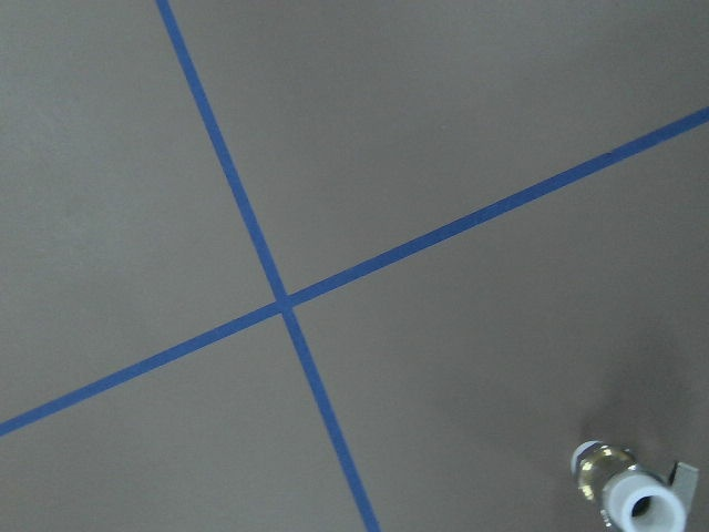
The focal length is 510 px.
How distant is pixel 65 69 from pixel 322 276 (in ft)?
0.958

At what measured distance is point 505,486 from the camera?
38.0cm

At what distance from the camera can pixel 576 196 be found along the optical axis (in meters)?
0.387

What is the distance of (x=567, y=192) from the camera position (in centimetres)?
38.8

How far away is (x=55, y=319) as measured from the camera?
1.419 ft

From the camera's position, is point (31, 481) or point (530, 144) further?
point (31, 481)

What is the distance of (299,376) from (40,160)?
0.960 feet

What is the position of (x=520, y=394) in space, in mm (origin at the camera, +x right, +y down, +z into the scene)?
(123, 94, 383)

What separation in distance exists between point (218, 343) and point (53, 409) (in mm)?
154

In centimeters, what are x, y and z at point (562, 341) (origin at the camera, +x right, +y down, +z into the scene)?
(15.4, 5.5, 38.1)

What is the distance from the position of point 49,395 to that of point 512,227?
0.401 meters

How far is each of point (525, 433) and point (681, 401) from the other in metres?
0.113

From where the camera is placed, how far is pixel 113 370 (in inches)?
16.67

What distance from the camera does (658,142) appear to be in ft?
1.253

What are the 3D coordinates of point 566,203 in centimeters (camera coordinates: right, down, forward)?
(16.0, -4.9, 38.7)

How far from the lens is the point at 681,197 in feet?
1.238

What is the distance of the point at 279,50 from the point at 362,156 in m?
0.114

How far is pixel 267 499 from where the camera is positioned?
40.1 cm

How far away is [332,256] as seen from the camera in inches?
16.02

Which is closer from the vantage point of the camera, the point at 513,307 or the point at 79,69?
the point at 513,307

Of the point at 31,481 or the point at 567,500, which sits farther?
the point at 31,481
